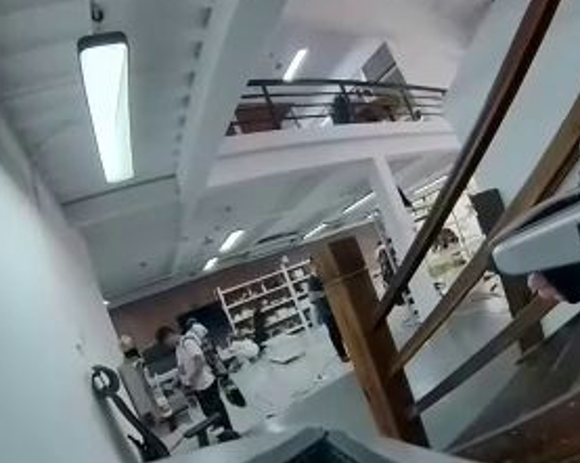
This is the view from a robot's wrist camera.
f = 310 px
**Question:** Find the difference in distance from the camera, the surface at column 183, row 124 versus the surface at column 384, row 428.
**Answer:** Roughly 1.16 m.

**Question:** Find the difference in distance from the camera, the surface at column 132, row 285 versus the surface at column 185, row 55.
**Answer:** Roughly 4.11 m.

**Question:** In this picture, how far from the camera is the surface at column 382, row 19?
**Answer:** Roughly 5.09 m.

**Question:** Tell me if the surface at column 398, row 61 is beyond 3 m from the camera.
**Answer:** Yes.

**Question:** What's the distance to the surface at column 384, row 32 from the camera position?
**Answer:** Roughly 5.39 m.

**Question:** Give me the direct distance from the surface at column 183, row 124 to the surface at column 384, row 32.
**Answer:** Roughly 4.89 m.

**Question:** What's the as-the-crow-flies distance from the surface at column 384, row 428 to the surface at column 382, row 19?
**Answer:** Roughly 6.21 m.

